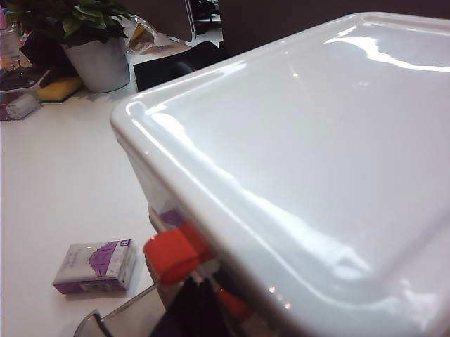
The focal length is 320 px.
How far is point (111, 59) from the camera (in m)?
0.824
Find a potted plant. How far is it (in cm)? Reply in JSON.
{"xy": [86, 26], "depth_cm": 72.7}
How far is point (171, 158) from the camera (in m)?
0.103
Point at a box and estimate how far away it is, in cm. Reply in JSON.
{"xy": [100, 266], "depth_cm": 34.4}
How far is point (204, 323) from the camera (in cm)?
7.9
